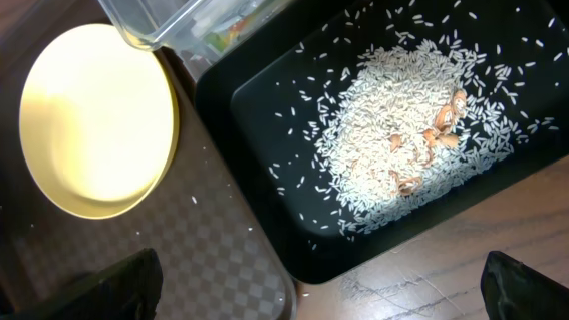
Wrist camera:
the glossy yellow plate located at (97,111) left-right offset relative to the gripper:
8.8 inches left
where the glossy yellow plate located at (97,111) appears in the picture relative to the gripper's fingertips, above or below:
above
